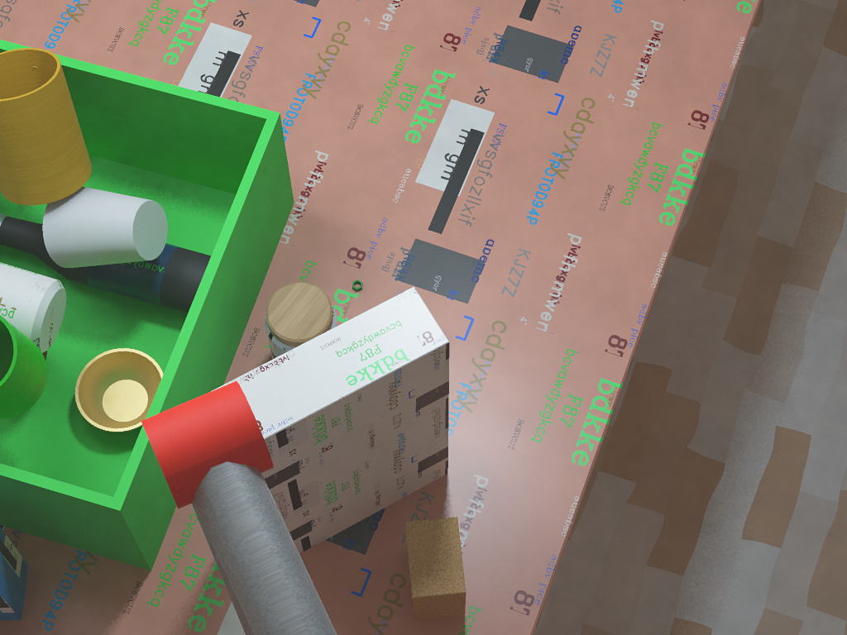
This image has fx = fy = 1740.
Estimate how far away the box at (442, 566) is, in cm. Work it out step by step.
Actual size ≈ 4.7 cm
Edges: (408, 570), (463, 565)
Apparent size = √((463 - 408)² + (570 - 565)²) = 55 px
Depth = focal length · actual size / apparent size = 1740 · 4.7 / 55 = 148.7 cm
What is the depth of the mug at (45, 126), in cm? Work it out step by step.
Actual size ≈ 13.8 cm
Edges: (45, 50), (45, 203)
Apparent size = 203 - 50 = 153 px
Depth = focal length · actual size / apparent size = 1740 · 13.8 / 153 = 156.9 cm
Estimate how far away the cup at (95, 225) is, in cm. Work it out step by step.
Actual size ≈ 11.2 cm
Edges: (43, 230), (166, 219)
Apparent size = √((166 - 43)² + (230 - 219)²) = 123 px
Depth = focal length · actual size / apparent size = 1740 · 11.2 / 123 = 158.4 cm
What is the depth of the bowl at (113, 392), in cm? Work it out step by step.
Actual size ≈ 8.1 cm
Edges: (99, 428), (131, 349)
Apparent size = √((131 - 99)² + (428 - 349)²) = 85 px
Depth = focal length · actual size / apparent size = 1740 · 8.1 / 85 = 165.8 cm
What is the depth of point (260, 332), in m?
1.685
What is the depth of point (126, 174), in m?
1.758
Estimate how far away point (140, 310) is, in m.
1.693
